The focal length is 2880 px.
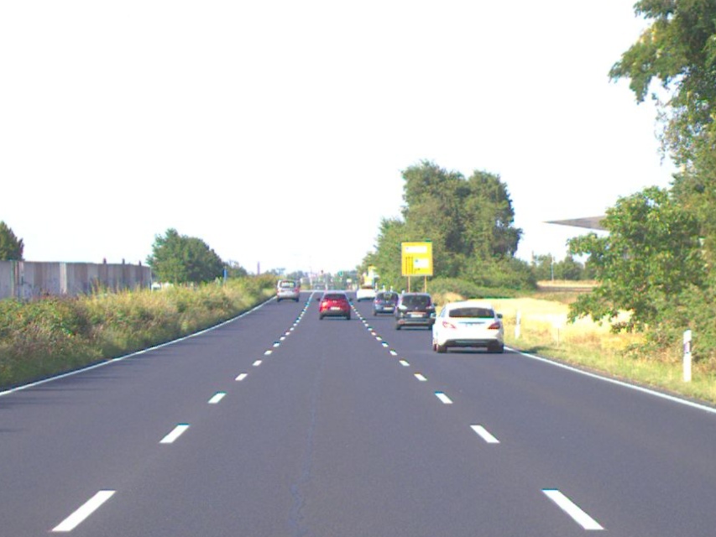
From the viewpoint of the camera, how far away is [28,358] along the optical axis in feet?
172

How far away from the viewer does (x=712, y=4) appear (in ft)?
175

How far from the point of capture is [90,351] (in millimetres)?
64700

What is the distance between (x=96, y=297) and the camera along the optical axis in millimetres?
75398

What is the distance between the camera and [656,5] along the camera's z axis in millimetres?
53290

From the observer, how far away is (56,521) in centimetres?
1953

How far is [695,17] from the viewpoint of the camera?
178 ft
